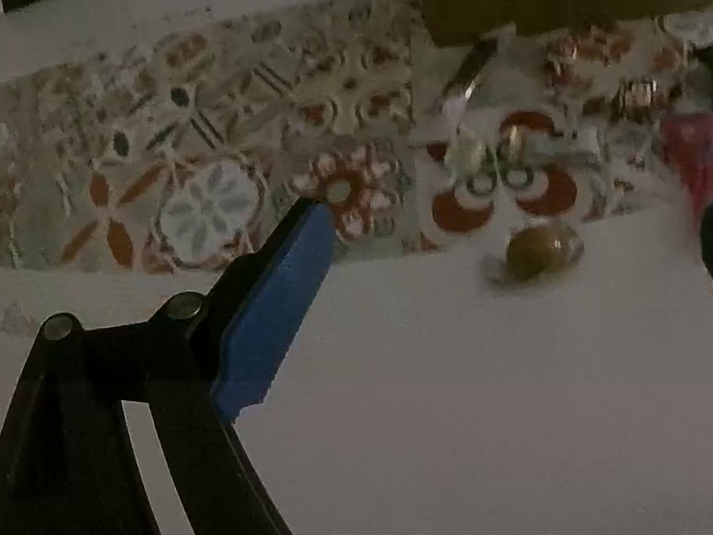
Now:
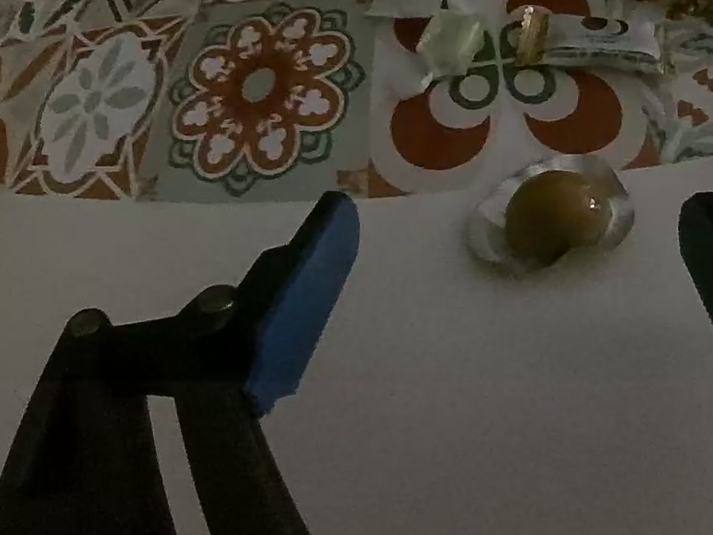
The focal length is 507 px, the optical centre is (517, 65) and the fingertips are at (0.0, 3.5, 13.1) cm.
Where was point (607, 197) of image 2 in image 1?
[568, 239]
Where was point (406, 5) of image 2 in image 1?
[433, 134]
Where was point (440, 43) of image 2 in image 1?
[458, 156]
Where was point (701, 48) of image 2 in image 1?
[631, 141]
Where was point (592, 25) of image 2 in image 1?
[554, 137]
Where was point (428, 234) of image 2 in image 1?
[458, 269]
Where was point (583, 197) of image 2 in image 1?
[552, 239]
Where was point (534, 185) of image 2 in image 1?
[521, 235]
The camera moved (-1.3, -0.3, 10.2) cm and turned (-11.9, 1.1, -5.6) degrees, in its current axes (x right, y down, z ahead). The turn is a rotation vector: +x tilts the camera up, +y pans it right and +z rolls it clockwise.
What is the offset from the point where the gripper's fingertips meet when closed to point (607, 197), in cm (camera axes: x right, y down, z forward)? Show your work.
Match in image 1: (568, 239)
Lens distortion: too large to triangulate
Depth by eye ≈ 13.8 cm
Right of the camera = (x − centre x) × depth / focal length = (607 − 517) × 13.8 / 507 = 2.4 cm
Down from the camera = (y − centre y) × depth / focal length = (197 − 65) × 13.8 / 507 = 3.6 cm
From the fingertips = (right, down, depth) − fingertips = (2.4, 3.6, 13.8) − (0.0, 3.5, 13.1) = (2.4, 0.1, 0.7) cm
Is that point where the fingertips would close? maybe
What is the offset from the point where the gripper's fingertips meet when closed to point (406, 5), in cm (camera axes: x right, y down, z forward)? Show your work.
Match in image 1: (433, 134)
Lens distortion: small
Without the rotation = (433, 134) rotated by (11.9, -1.1, 5.6) degrees = (422, 19)
Shift in x = 422 − 406 = 16 px
Pixels from centre = 422 − 517 = -95 px
Depth = (focal length × move right − pixels from centre × move ahead) / shift = (507 × (-1.3) − (-95) × 10.2) / 16 = (-659.1 − (-969)) / 16 = 309.9 / 16 = 19.4 cm
Right of the camera = (x − centre x) × depth / focal length = (406 − 517) × 19.4 / 507 = -4.2 cm
Down from the camera = (y − centre y) × depth / focal length = (5 − 65) × 19.4 / 507 = -2.3 cm
From the fingertips = (right, down, depth) − fingertips = (-4.2, -2.3, 19.4) − (0.0, 3.5, 13.1) = (-4.2, -5.8, 6.3) cm
Is that point where the fingertips would close? no
